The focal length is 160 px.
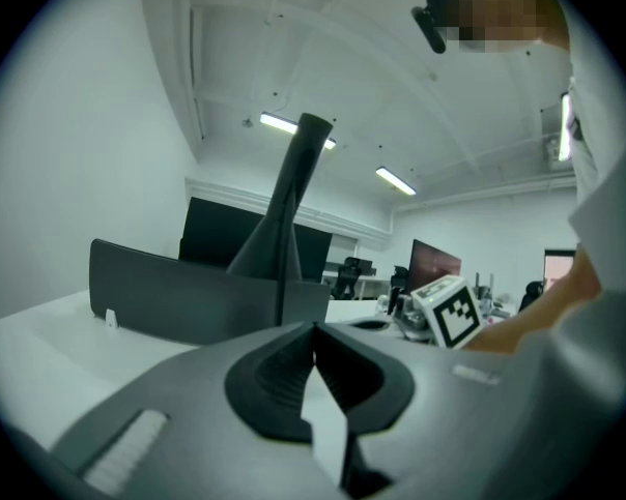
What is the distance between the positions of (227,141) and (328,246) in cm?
388.6

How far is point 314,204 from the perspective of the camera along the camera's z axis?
3.77 m

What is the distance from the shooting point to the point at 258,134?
2813 mm

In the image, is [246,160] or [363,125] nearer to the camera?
[363,125]

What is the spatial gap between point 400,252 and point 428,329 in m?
4.72

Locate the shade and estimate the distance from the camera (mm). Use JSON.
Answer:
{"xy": [273, 252], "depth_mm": 222}

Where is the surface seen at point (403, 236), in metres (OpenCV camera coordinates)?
(2.659, -0.395, 4.216)

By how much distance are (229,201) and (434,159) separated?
470.0 cm

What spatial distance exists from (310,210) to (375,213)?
7.217 ft

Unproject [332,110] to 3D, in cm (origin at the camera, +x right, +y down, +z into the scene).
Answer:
(34.4, -243.9, 217.1)

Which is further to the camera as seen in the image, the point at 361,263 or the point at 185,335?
the point at 361,263

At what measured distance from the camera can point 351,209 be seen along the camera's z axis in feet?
13.71

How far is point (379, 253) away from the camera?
4830 mm

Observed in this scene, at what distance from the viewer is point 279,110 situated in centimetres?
224.6

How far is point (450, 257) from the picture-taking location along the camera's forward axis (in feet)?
2.18

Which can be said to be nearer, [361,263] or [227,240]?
[227,240]

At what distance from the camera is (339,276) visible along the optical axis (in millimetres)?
2990

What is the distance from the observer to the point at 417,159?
285.9cm
